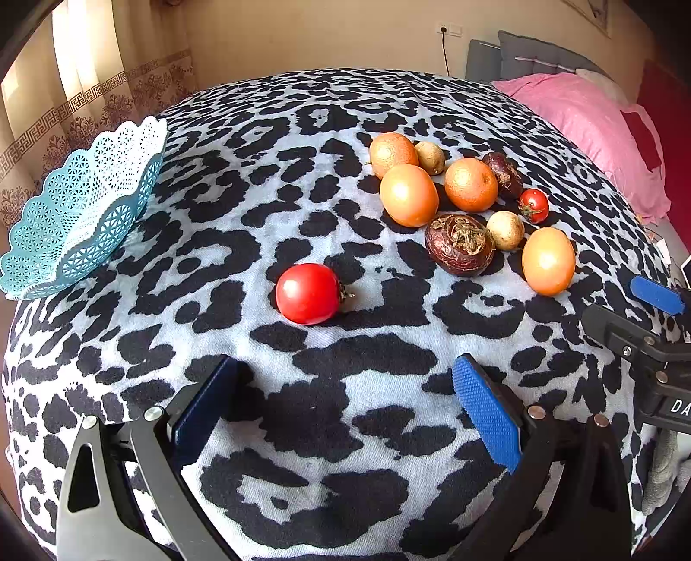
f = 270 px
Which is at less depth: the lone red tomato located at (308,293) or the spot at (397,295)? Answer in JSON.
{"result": "lone red tomato located at (308,293)"}
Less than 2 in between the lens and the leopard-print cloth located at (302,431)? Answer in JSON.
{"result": false}
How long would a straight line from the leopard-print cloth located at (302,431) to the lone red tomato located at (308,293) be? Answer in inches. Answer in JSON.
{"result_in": 2.3}
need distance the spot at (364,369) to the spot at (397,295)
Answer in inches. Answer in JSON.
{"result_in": 1.7}
